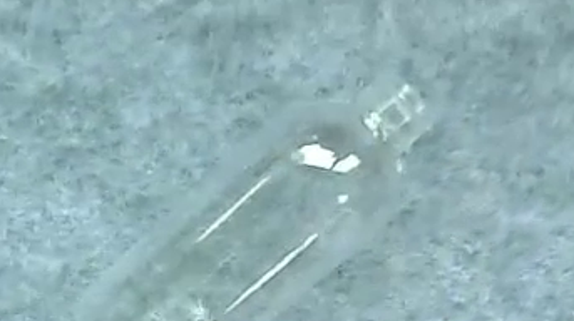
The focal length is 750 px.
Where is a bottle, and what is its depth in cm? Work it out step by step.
Location: (302, 198)
Edge pixels: (216, 179), (310, 285)
Size in the image = sqrt((310 - 216)**2 + (285 - 179)**2) = 142 px
Physical size ~ 4.3 cm
Depth = focal length * physical size / size in the image = 750 * 4.3 / 142 = 22.7 cm
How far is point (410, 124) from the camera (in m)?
0.21
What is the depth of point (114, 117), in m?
0.22
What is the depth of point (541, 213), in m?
0.22
